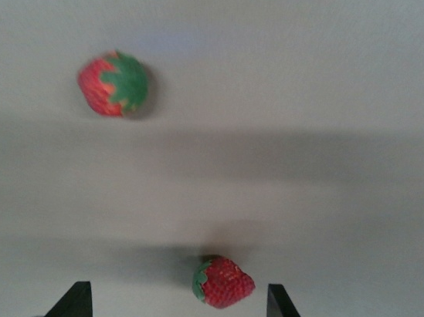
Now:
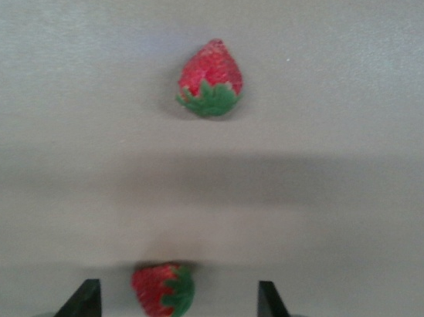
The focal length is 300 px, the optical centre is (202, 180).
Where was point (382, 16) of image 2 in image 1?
out of view
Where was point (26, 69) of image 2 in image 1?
out of view
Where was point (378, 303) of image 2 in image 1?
[362, 135]
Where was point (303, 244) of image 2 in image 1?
[275, 48]
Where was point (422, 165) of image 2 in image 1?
out of view
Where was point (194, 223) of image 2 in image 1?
[144, 10]
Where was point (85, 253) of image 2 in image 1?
[23, 46]
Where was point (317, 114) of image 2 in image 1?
out of view
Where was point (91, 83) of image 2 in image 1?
out of view
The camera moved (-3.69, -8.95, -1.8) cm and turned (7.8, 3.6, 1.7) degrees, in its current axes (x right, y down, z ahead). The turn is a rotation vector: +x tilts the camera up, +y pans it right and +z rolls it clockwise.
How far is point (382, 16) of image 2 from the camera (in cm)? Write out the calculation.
In image 1: out of view, so can't triangulate
Depth ≈ 15.9 cm
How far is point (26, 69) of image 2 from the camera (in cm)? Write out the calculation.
In image 1: out of view, so can't triangulate
Depth ≈ 15.0 cm
